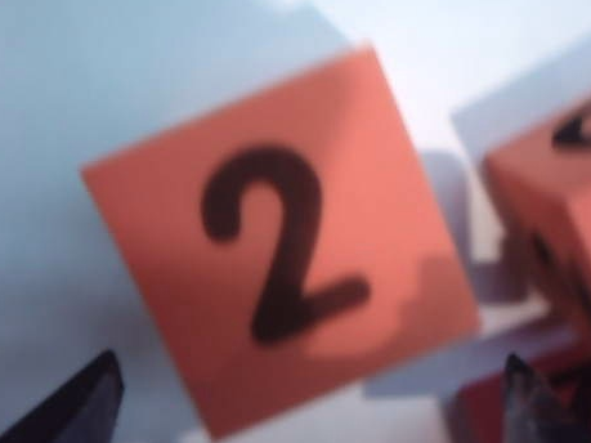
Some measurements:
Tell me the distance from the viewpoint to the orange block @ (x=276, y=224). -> I'd estimate 3.8 in.
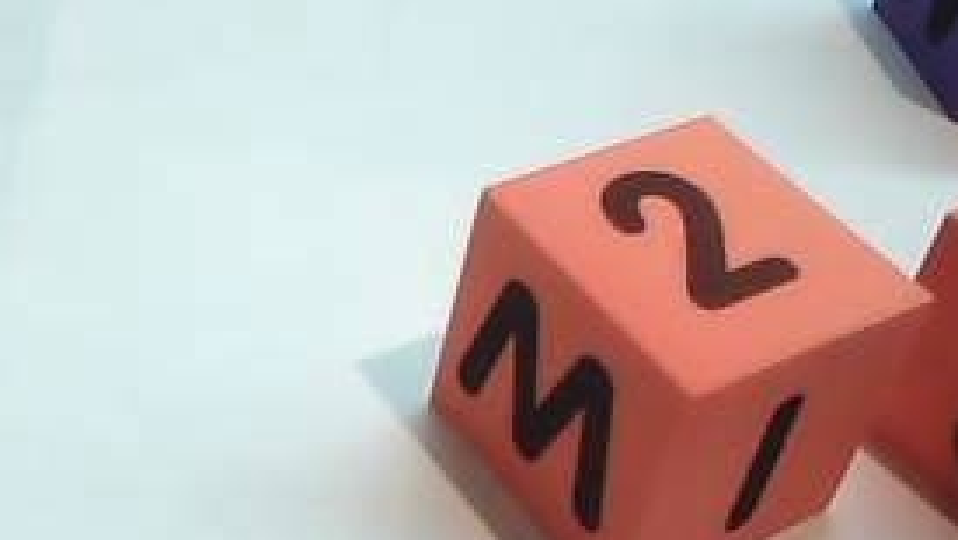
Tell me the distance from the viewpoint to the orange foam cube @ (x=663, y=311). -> I'd estimate 9.2 in.
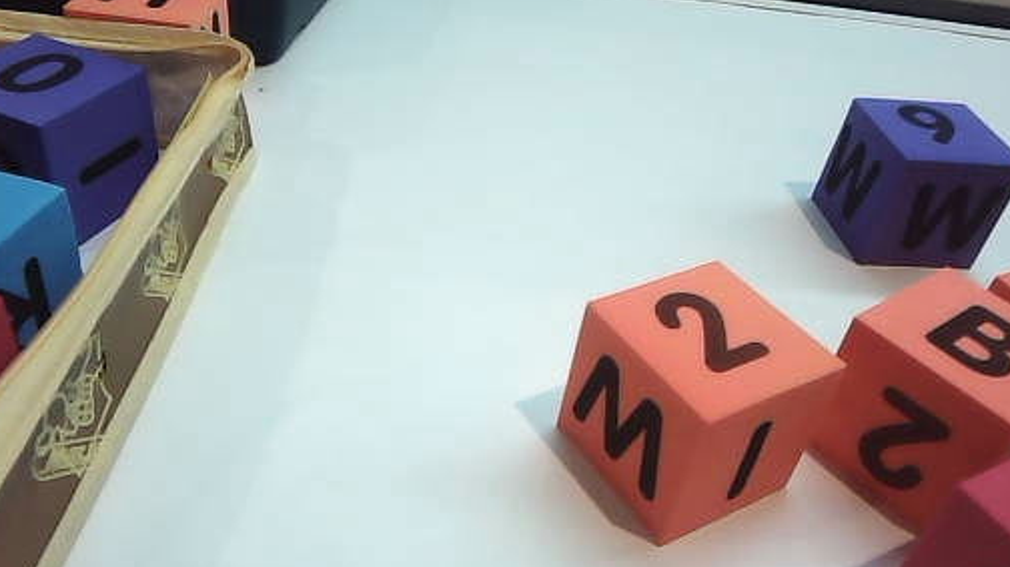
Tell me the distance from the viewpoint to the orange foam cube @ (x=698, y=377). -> I'd estimate 9.2 in.
